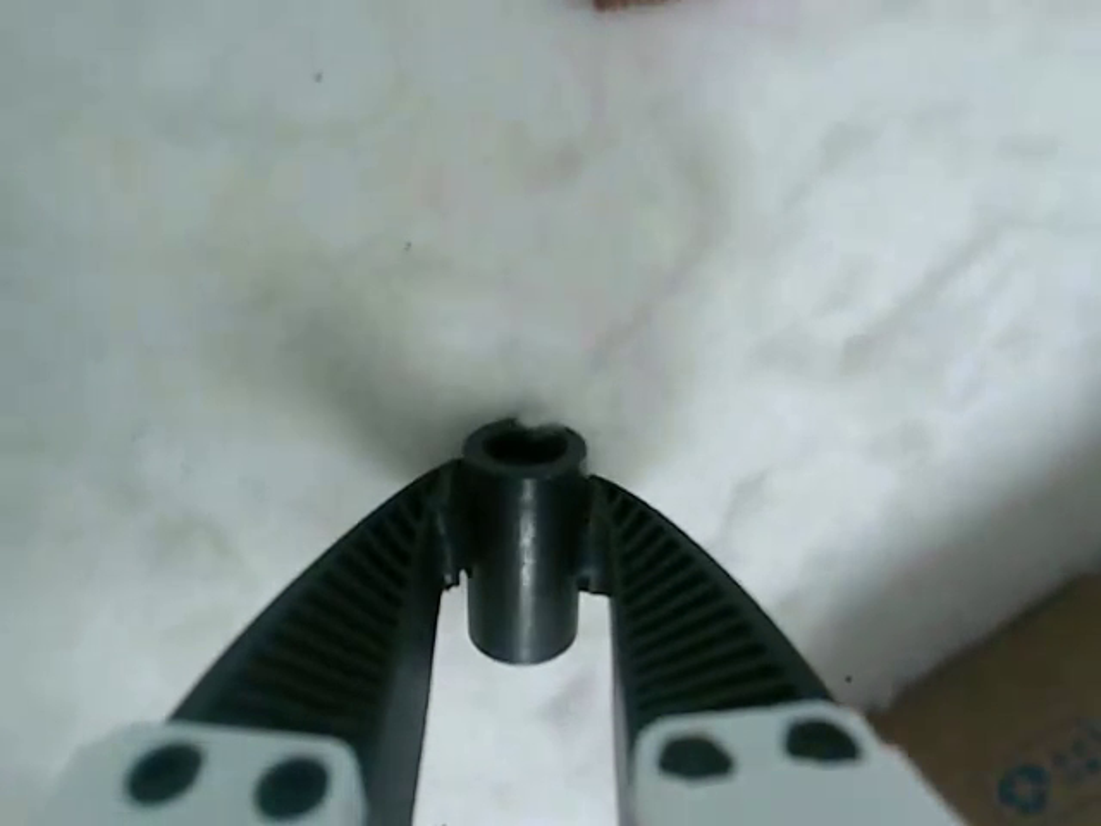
(1) Is the black hollow sleeve at (522, 567)'s width under 1.9 inches?
Solution: Yes
(2) distance camera the black hollow sleeve at (522, 567)
In inches, please. No need to be exact. Spell it out.
Solution: Five inches
